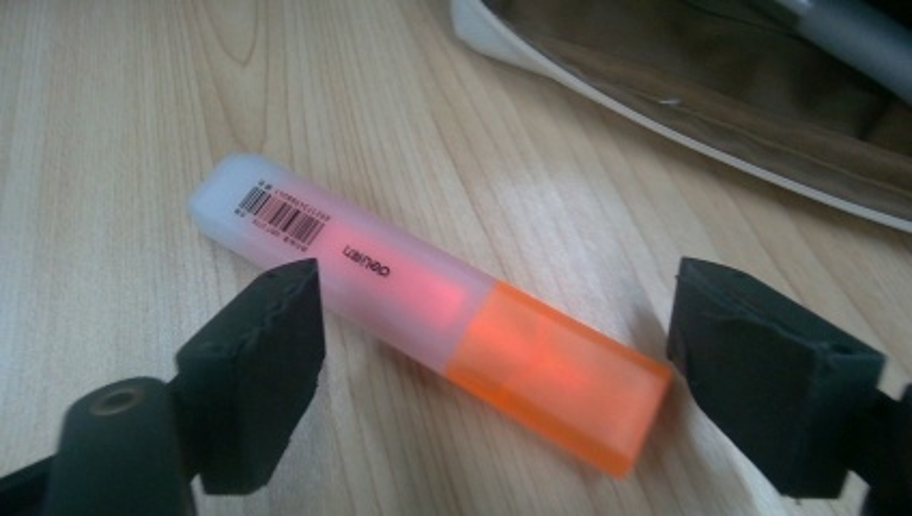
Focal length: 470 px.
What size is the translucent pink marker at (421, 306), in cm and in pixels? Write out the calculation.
Actual span ~ 11.8 cm
Opposite edges: (198, 190), (650, 426)
Span in the image = sqrt((650 - 198)**2 + (426 - 190)**2) = 510 px
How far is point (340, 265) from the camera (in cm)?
10.6
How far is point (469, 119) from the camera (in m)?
0.138
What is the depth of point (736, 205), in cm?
12.1
